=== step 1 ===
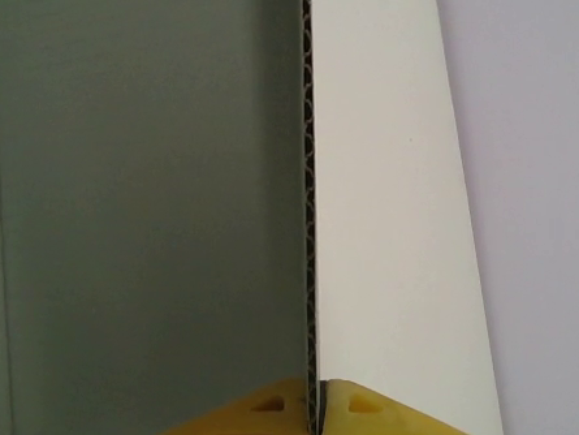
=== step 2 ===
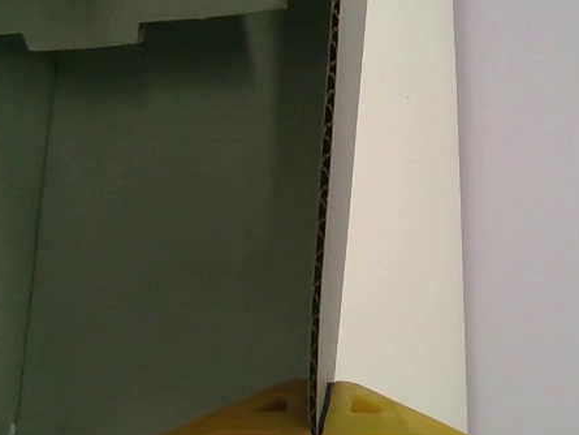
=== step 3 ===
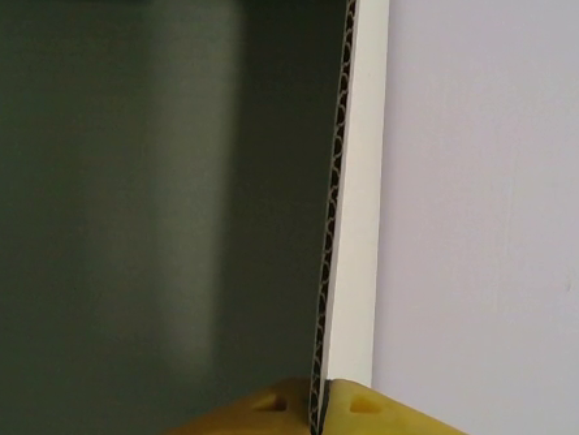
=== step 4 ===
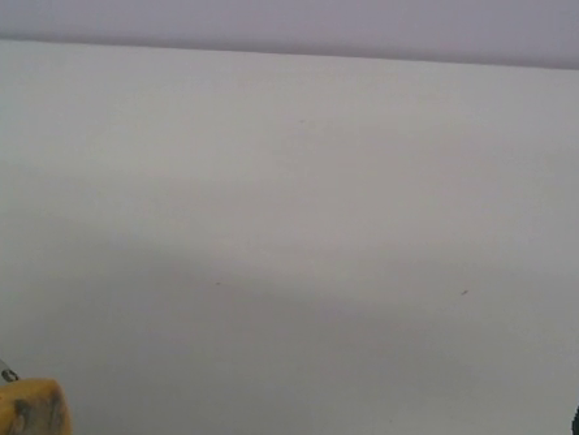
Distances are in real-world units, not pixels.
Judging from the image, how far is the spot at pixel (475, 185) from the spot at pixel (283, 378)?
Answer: approximately 8.5 inches
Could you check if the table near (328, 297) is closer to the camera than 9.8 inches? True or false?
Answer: false
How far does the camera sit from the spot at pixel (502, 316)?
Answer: approximately 13.1 inches
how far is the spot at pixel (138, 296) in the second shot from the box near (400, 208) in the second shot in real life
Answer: approximately 10.1 inches
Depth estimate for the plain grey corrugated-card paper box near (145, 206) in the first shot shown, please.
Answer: approximately 5.5 inches
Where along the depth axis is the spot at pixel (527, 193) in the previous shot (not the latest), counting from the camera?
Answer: approximately 17.1 inches
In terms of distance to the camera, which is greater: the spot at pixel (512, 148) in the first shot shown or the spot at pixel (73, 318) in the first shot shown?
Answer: the spot at pixel (512, 148) in the first shot shown
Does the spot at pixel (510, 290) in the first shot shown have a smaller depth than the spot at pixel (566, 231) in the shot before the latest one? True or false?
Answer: false
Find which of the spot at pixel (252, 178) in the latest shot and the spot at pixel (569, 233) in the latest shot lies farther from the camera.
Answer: the spot at pixel (252, 178) in the latest shot
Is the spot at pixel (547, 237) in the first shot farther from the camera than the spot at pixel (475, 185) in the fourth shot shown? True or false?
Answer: true
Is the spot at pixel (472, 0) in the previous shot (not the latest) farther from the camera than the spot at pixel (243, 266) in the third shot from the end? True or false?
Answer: true
